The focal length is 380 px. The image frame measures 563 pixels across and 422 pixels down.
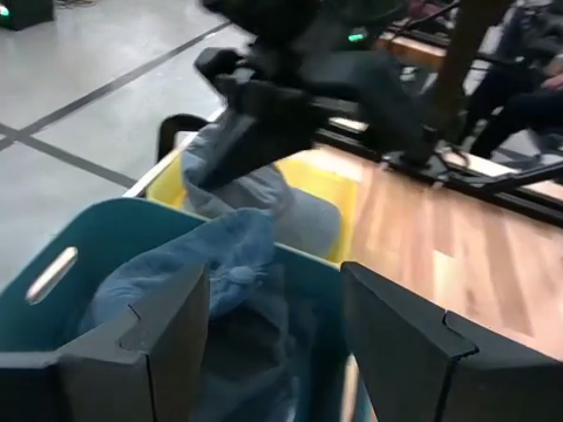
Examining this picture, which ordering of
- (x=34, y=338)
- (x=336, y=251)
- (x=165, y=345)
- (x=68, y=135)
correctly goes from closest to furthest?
(x=165, y=345) < (x=34, y=338) < (x=336, y=251) < (x=68, y=135)

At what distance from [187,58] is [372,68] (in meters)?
3.417

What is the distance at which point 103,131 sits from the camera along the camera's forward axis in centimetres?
211.7

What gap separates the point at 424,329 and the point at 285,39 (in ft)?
0.701

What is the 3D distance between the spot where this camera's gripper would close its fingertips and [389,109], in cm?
12.5

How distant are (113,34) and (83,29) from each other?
0.244m

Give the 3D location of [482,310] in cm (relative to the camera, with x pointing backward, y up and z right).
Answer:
(-54.6, -13.7, 27.6)

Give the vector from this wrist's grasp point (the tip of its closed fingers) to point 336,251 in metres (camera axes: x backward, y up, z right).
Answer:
(-0.390, -0.032, 0.069)

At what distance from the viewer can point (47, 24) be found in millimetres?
3086

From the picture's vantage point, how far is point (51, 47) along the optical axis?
276.7 cm

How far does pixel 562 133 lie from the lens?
2.591 m

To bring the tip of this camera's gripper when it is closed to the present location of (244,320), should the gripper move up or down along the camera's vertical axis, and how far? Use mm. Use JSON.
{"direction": "down", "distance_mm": 64}

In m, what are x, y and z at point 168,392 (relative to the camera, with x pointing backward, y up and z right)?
(-0.065, -0.032, -0.020)

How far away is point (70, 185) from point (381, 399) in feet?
6.363

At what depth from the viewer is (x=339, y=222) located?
1.753 feet

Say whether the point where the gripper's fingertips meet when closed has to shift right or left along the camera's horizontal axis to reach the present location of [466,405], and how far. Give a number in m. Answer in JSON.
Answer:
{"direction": "right", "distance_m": 0.027}

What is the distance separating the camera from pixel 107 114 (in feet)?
7.432

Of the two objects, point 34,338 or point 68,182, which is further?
point 68,182

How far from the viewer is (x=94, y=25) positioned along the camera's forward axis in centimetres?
330.4

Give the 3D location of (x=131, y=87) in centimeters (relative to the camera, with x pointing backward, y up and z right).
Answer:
(-260.3, 87.7, -106.1)

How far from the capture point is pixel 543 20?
159.9 cm

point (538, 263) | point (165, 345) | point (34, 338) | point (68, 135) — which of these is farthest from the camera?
point (68, 135)

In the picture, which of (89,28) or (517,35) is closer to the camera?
(517,35)

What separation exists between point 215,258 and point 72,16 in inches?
157.54

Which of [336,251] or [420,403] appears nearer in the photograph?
[420,403]

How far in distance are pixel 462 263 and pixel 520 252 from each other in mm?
134

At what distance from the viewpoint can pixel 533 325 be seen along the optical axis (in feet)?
1.793
